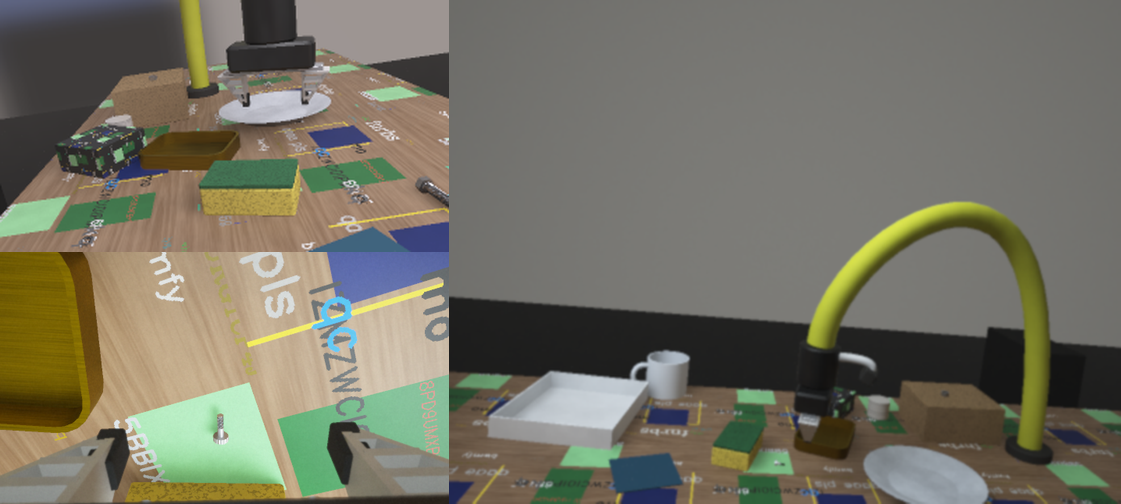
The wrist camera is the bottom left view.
Straight-line range from the fingertips to the bolt: 8.8 cm.
